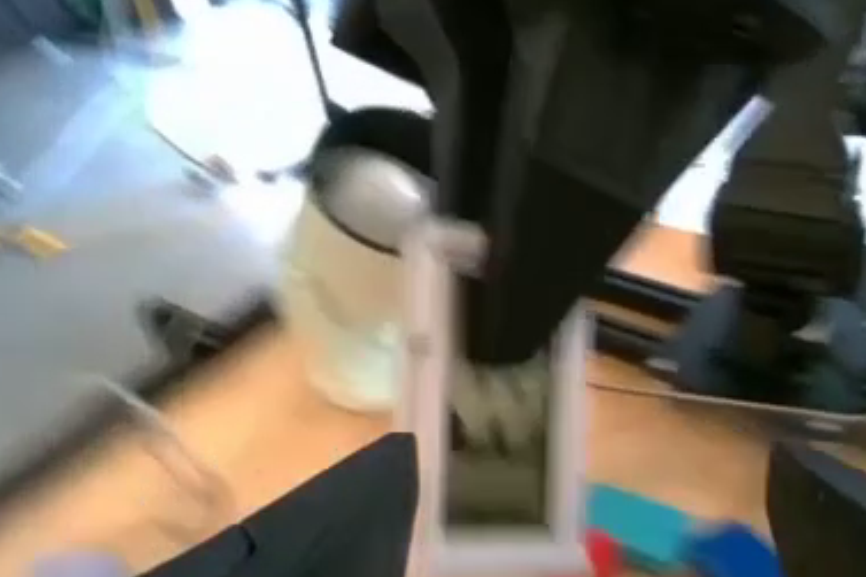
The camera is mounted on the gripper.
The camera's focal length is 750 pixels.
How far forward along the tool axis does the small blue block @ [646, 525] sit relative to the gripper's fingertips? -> 248 mm
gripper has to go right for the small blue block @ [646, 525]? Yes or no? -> Yes
